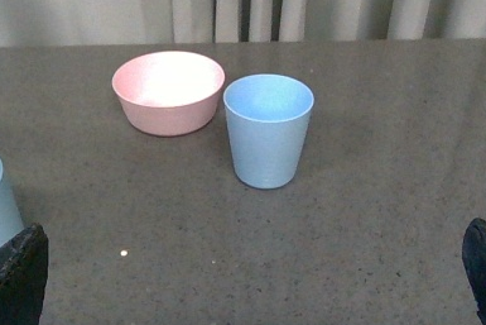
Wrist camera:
**Is the top blue cup inside 550 mm of the manipulator's finger tips? (yes/no)**
yes

